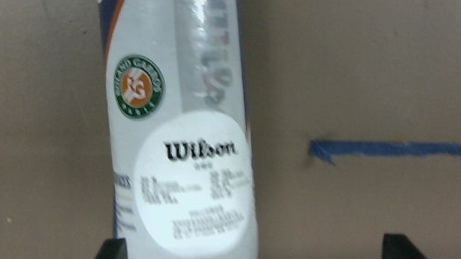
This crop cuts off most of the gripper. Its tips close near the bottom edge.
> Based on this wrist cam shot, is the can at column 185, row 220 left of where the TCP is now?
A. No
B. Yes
B
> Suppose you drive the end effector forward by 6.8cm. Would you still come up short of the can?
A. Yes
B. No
B
